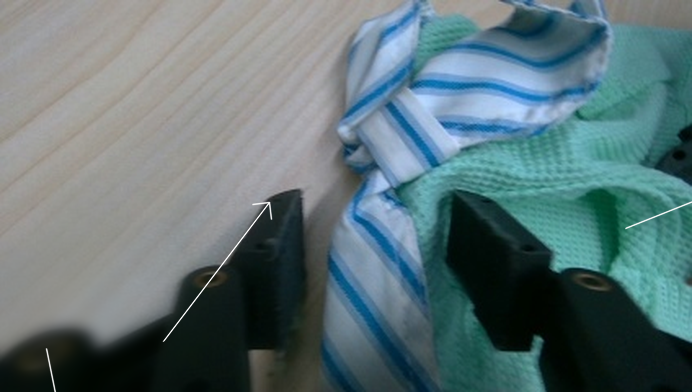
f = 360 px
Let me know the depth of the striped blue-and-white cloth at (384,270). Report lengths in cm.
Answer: 8.1
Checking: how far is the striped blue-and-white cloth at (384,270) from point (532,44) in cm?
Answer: 7.2
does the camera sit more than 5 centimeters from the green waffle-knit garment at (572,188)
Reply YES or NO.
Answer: YES
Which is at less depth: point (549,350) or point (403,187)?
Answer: point (549,350)
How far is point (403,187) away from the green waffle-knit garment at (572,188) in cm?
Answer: 4.5
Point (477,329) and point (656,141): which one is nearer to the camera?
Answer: point (477,329)
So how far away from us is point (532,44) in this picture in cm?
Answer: 9.4
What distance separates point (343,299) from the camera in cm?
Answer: 8.1
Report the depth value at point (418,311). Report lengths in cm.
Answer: 8.0
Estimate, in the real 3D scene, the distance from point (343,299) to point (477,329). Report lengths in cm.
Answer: 3.7
